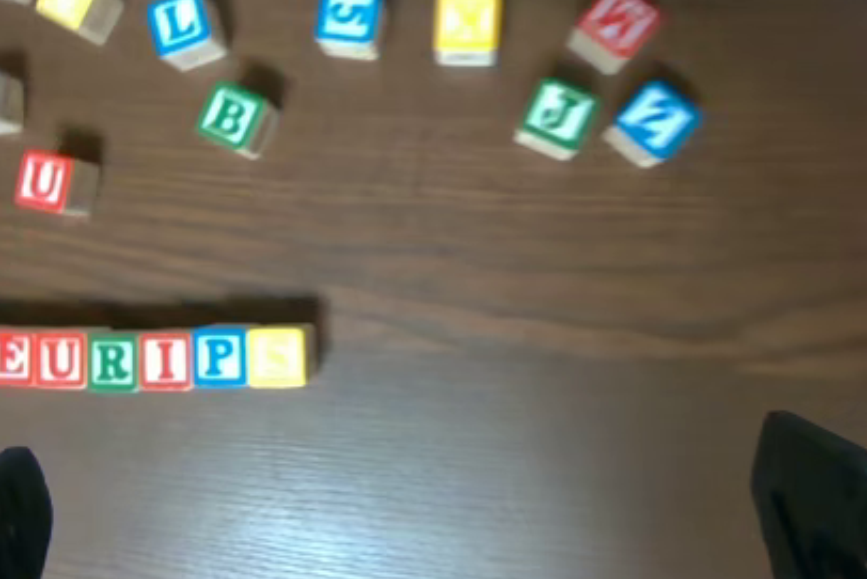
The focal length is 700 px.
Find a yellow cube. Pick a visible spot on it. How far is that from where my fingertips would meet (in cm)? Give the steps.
Where the fingertips would meet: pixel (377, 490), depth ≈ 9.5 cm
Yellow cube: pixel (280, 345), depth ≈ 36.0 cm
Ahead = object depth − fingertip depth = 36.0 − 9.5 = 26.5 cm
Right of the fingertips ≈ -5.1 cm
Down from the fingertips ≈ 2.2 cm
Distance = √(ahead² + right² + down²) = √(26.5² + (-5.1)² + 2.2²) = 27.1 cm
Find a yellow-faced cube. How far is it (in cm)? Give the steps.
Location: (468, 7)
Opposite edges: (436, 27), (498, 27)
Span in pixels = 498 − 436 = 62 px
True span ≈ 3.1 cm
Distance from the camera = focal length × true span ÷ span in pixels = 700 × 3.1 ÷ 62 = 35.0 cm
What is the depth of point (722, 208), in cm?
36.2
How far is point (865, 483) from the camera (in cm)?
7.3
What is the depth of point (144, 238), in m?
0.404
